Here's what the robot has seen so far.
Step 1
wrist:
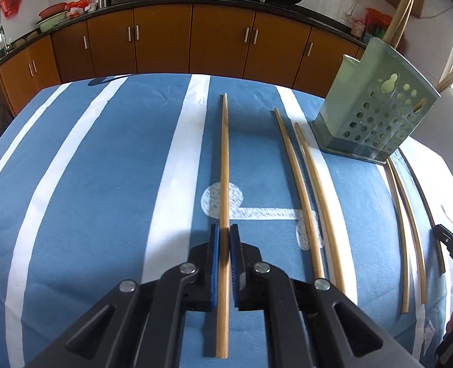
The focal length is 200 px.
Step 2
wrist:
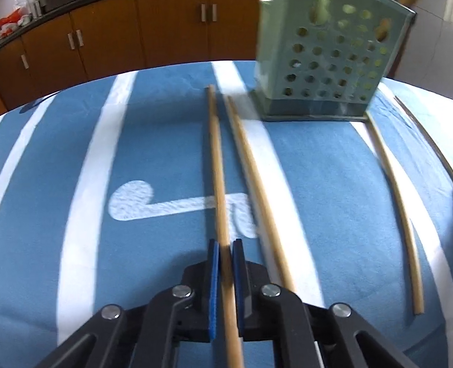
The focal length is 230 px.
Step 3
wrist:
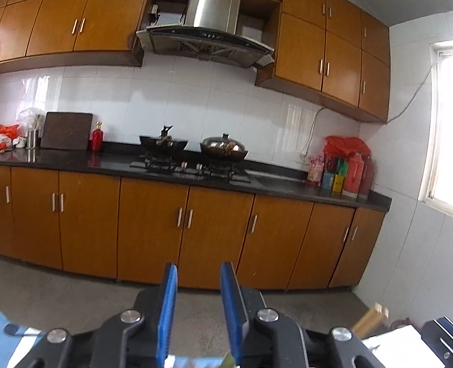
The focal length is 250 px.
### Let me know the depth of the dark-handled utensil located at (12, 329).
25.0 cm.

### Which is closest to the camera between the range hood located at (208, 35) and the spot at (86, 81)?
The range hood located at (208, 35).

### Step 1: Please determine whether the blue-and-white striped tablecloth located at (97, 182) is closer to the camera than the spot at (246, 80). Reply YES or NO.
YES.

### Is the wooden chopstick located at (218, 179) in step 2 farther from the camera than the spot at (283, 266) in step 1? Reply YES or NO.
YES.

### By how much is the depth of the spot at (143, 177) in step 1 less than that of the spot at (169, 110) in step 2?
6.4 cm.

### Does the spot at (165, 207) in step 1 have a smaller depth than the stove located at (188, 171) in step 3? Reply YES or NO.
YES.

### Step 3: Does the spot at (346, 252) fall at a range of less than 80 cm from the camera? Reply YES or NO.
NO.

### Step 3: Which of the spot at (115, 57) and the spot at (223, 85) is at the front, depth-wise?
The spot at (115, 57).

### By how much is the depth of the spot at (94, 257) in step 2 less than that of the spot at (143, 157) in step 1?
3.7 cm.

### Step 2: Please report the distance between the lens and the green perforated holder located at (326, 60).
15.4 cm.

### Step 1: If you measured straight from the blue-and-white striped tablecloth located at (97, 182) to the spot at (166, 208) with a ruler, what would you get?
6.5 cm.

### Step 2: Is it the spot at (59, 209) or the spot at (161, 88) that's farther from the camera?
The spot at (161, 88).

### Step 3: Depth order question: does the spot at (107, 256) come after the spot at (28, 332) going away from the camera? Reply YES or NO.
YES.

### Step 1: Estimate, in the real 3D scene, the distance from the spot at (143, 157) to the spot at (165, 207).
5.4 cm.

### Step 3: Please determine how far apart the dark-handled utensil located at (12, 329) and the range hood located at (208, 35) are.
152.7 cm.

